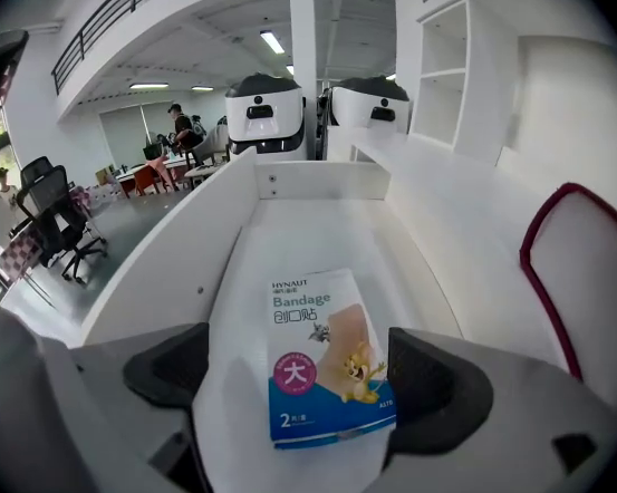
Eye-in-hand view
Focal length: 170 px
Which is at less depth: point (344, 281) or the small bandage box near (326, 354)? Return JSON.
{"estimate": "small bandage box near (326, 354)"}

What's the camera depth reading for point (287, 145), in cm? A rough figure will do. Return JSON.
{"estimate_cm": 103}

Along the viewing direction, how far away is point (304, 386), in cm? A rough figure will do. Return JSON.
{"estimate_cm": 10}

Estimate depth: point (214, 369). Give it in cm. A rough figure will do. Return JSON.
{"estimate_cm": 11}

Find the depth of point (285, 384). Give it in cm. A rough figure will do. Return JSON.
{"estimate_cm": 10}

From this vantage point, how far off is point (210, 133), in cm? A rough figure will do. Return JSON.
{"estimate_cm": 138}

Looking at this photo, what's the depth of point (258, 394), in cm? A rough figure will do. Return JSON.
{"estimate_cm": 10}

